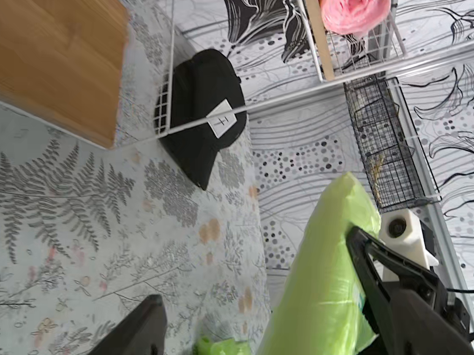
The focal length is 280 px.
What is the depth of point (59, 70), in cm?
26.6
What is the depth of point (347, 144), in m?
0.857
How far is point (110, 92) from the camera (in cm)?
32.4
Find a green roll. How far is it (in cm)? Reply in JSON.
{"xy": [306, 353], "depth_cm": 15.4}
